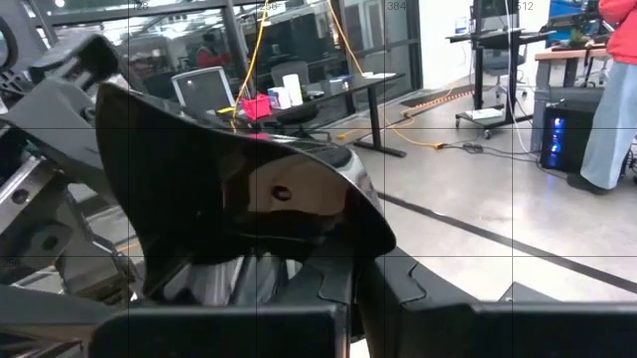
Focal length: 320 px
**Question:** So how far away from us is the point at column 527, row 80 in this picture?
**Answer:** approximately 3.39 meters

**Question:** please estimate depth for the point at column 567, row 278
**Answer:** approximately 1.54 meters

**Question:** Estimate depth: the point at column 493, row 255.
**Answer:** approximately 1.78 meters

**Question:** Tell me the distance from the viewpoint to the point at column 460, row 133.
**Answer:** approximately 3.49 meters

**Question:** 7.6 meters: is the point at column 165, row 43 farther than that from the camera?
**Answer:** no

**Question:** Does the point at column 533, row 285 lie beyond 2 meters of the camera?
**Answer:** no

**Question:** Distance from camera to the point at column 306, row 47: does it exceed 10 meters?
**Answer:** no

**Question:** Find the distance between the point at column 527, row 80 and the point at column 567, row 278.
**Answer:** approximately 2.59 meters

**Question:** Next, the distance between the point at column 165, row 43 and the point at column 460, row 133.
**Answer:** approximately 3.29 meters

